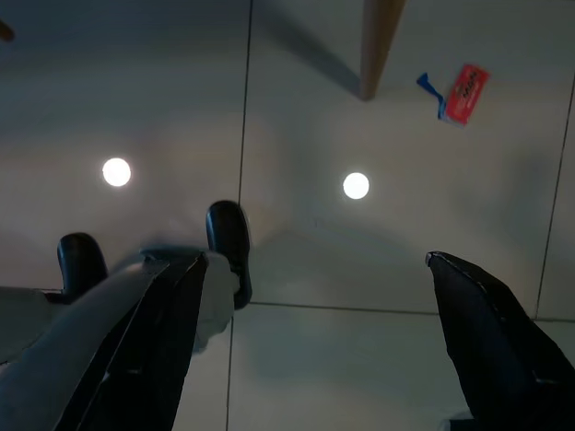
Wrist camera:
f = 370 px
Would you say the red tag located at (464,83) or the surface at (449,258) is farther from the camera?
red tag located at (464,83)
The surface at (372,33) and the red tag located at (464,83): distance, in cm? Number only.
31.1
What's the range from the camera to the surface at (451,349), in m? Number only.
0.102
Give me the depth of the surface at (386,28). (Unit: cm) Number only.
39.3
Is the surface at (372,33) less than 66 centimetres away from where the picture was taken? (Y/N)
Y
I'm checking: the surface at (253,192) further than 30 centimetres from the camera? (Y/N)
Y
